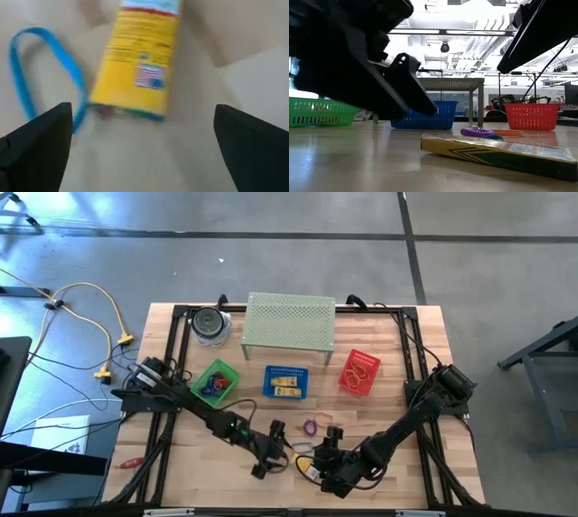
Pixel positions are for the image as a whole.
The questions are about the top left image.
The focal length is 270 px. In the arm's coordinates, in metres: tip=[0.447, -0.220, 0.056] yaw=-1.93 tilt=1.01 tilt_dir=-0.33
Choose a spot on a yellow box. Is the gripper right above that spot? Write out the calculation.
Yellow box: pixel (137, 46)
Spot straight below the gripper: (143, 146)
Error right in the picture: about -0.001 m
Error up in the picture: about 0.048 m
Picture right, in the arm's axes = (cos(yaw), sin(yaw)) = (cos(-1.93), sin(-1.93)) = (-0.352, -0.936)
Picture up, in the arm's axes = (-sin(yaw), cos(yaw)) = (0.936, -0.352)
Move = error right * picture right + error up * picture up = -0.001 * (-0.352, -0.936) + 0.048 * (0.936, -0.352) = (0.045, -0.016) m
Goal = tip + move = (0.447, -0.220) + (0.045, -0.016) = (0.492, -0.236) m
Length of the move = sqrt(0.045^2 + (-0.016)^2) = 0.048 m
Lined up (within 0.02 m)? 0.048 >= 0.02, so no
